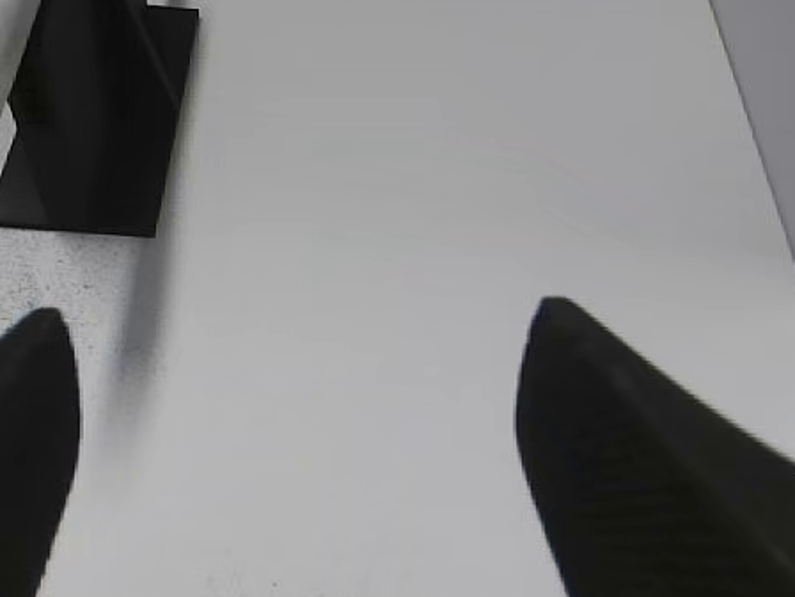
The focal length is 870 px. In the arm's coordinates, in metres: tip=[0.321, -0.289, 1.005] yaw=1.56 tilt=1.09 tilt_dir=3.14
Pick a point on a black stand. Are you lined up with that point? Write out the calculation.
Black stand: at (103, 71)
Where the gripper would land if lowered straight down: below the picture
Gap right in the picture ≈ -0.090 m
Gap up in the picture ≈ 0.238 m
Picture right, in the arm's axes = (cos(yaw), sin(yaw)) = (cos(1.56), sin(1.56)) = (0.011, 1.000)
Picture up, in the arm's axes = (-sin(yaw), cos(yaw)) = (-1.000, 0.011)
Move = gap right × picture right + gap up × picture up = -0.090 × (0.011, 1.000) + 0.238 × (-1.000, 0.011) = (-0.239, -0.087) m
Goal = tip + move = (0.321, -0.289) + (-0.239, -0.087) = (0.082, -0.376) m
Distance to move = √((-0.239)² + (-0.087)²) = 0.254 m
Lined up (within 0.02 m)? 0.254 ≥ 0.02, so no
